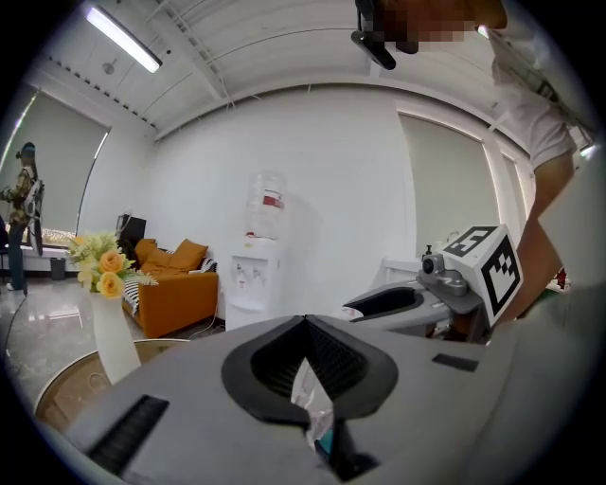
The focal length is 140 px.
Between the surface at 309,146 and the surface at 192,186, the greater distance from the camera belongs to the surface at 192,186.
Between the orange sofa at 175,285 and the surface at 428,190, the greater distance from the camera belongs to the surface at 428,190.
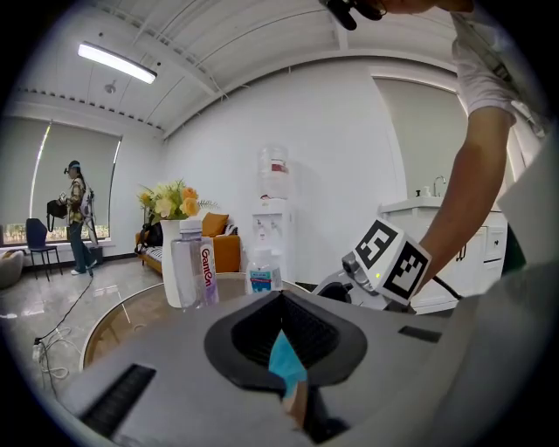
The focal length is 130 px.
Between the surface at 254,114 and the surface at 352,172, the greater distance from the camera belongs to the surface at 254,114.
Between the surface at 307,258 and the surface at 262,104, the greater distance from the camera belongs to the surface at 262,104.
